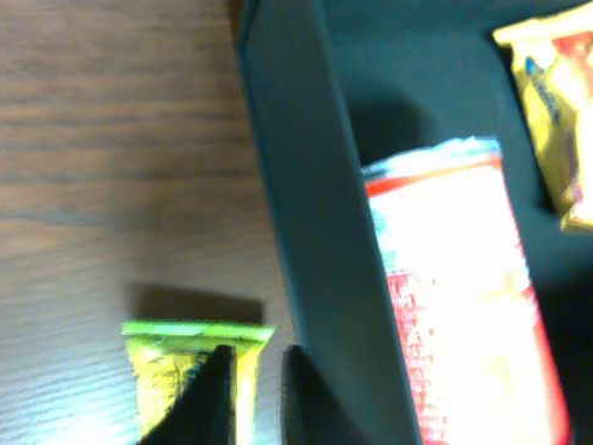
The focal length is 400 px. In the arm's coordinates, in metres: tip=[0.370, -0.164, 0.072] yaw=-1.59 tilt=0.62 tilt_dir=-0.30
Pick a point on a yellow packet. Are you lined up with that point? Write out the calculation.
Yellow packet: at (576, 94)
Going straight down, the gripper lands at: (221, 329)
Gap right in the picture: about 0.159 m
Gap up in the picture: about 0.104 m
Picture right, in the arm's axes = (cos(yaw), sin(yaw)) = (cos(-1.59), sin(-1.59)) = (-0.019, -1.000)
Picture up, in the arm's axes = (-sin(yaw), cos(yaw)) = (1.000, -0.019)
Move = gap right * picture right + gap up * picture up = 0.159 * (-0.019, -1.000) + 0.104 * (1.000, -0.019) = (0.101, -0.161) m
Goal = tip + move = (0.370, -0.164) + (0.101, -0.161) = (0.471, -0.325) m
Length of the move = sqrt(0.101^2 + (-0.161)^2) = 0.190 m
Lined up (within 0.02 m)? 0.190 >= 0.02, so no
